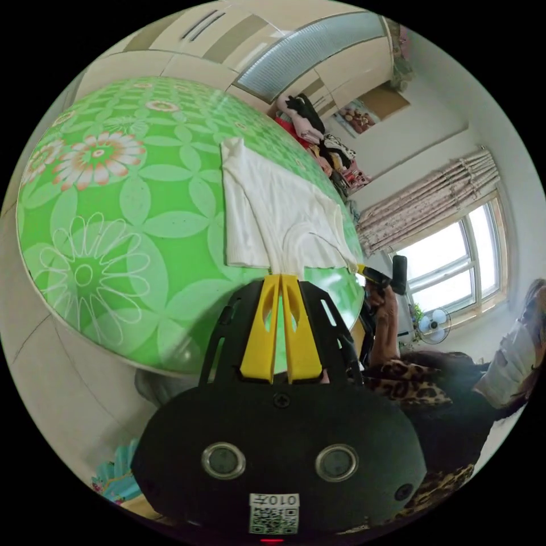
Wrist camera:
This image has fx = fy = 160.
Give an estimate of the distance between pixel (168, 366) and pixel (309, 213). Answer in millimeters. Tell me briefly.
Pixel (168, 366) and pixel (309, 213) are 358 millimeters apart.
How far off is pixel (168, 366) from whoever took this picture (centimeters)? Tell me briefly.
The range from the camera to pixel (168, 366) is 9.1 centimeters.
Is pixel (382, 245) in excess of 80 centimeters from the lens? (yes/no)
yes
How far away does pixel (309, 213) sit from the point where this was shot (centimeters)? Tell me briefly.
From the viewpoint of this photo, pixel (309, 213) is 33.6 centimeters away.
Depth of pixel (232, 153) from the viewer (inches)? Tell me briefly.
From where the picture was taken, pixel (232, 153) is about 8.8 inches away.
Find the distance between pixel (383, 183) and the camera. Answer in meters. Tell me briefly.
Along the camera's viewing axis, pixel (383, 183) is 1.495 meters out.
